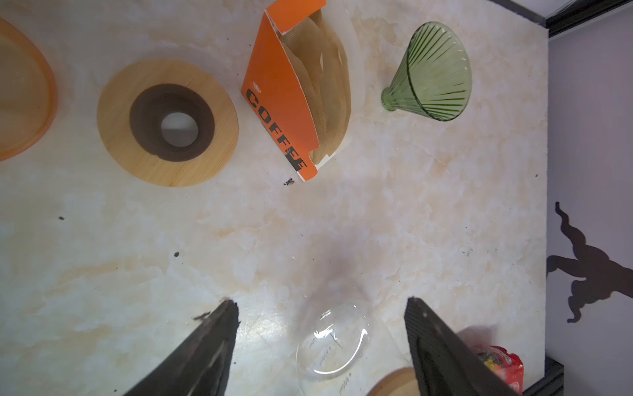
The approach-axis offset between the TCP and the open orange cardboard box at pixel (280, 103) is 12.7 cm.
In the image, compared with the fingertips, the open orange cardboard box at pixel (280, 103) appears higher.
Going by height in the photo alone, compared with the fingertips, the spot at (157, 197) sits higher.
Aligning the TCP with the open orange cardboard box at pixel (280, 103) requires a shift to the left.
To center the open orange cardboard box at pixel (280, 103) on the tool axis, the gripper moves 2.9 cm left and 6.5 cm up.
